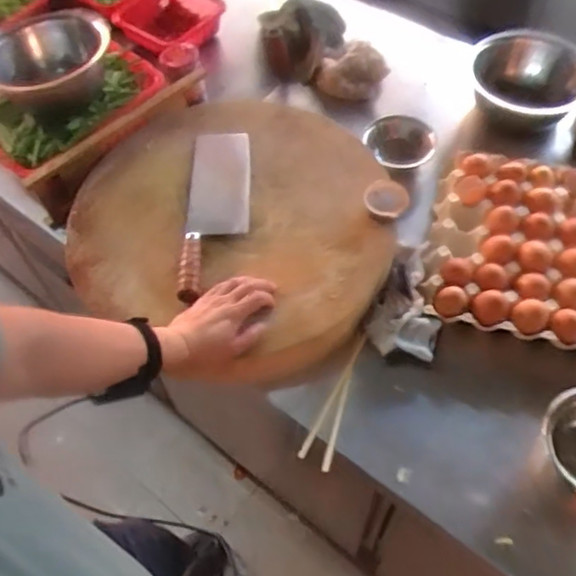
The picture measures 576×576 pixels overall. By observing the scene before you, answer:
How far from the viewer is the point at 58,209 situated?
101.6 centimetres

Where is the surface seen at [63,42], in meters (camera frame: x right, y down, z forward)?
(-0.409, -0.446, 1.101)

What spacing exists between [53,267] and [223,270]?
757 mm

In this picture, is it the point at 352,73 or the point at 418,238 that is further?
the point at 352,73

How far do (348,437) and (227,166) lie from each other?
45.4 cm

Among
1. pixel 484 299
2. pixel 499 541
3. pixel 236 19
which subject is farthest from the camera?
pixel 236 19

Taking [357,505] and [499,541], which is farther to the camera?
[357,505]

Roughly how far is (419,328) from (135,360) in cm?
38.2

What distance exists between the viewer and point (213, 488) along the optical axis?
5.409 feet

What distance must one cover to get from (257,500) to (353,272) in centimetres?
104.0

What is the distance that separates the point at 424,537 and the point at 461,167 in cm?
73.2

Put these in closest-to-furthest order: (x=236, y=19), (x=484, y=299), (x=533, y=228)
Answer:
1. (x=484, y=299)
2. (x=533, y=228)
3. (x=236, y=19)

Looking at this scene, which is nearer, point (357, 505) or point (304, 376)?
point (304, 376)

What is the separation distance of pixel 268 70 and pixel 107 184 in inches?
16.99

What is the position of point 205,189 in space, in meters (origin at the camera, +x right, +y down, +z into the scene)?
(-0.125, -0.149, 0.914)

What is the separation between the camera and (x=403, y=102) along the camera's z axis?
1109 mm

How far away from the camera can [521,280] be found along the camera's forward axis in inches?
32.60

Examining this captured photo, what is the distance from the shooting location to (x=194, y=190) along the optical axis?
3.030 ft

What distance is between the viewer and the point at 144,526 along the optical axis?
86.5 cm

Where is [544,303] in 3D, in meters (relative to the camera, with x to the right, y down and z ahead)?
(0.333, 0.020, 0.788)

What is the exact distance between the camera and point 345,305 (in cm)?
79.1

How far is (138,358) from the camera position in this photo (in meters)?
0.655

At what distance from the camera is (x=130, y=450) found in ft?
5.506
